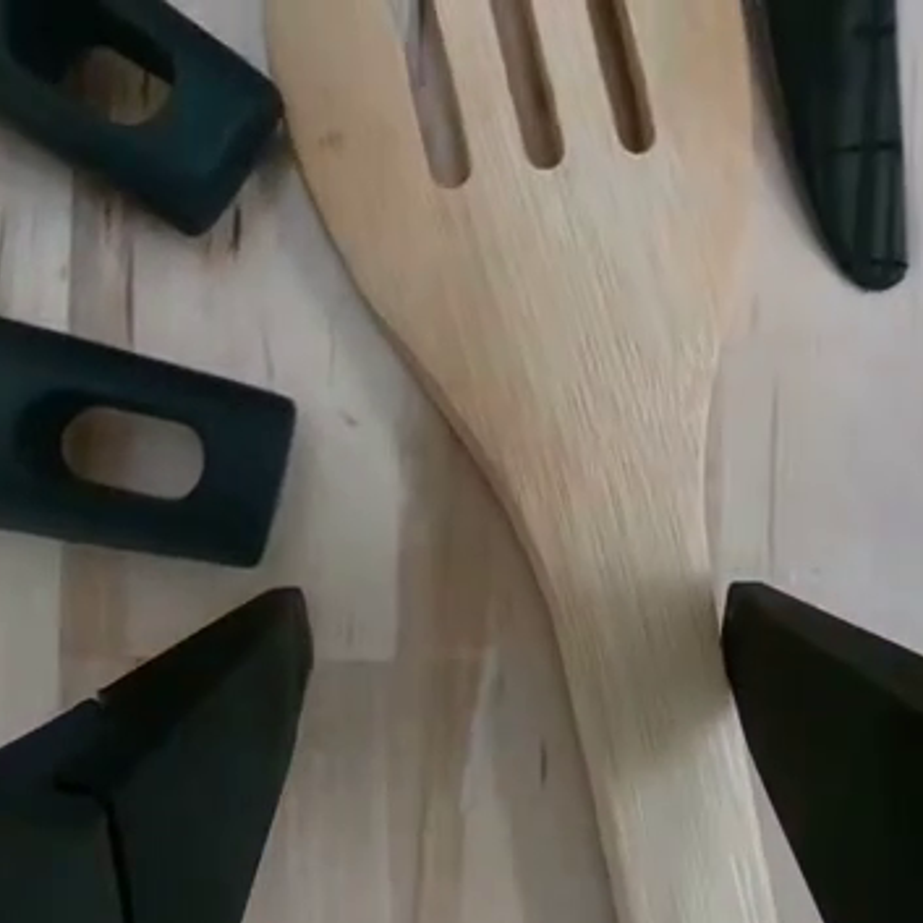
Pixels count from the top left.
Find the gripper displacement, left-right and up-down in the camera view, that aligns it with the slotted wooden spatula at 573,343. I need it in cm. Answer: 0.6 centimeters to the right and 3.2 centimeters up to line up with the slotted wooden spatula at 573,343.
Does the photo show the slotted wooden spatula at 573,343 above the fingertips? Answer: Yes.
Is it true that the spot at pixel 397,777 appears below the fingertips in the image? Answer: Yes.
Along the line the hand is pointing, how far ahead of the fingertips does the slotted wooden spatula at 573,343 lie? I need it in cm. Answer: The slotted wooden spatula at 573,343: 1.2 centimeters.
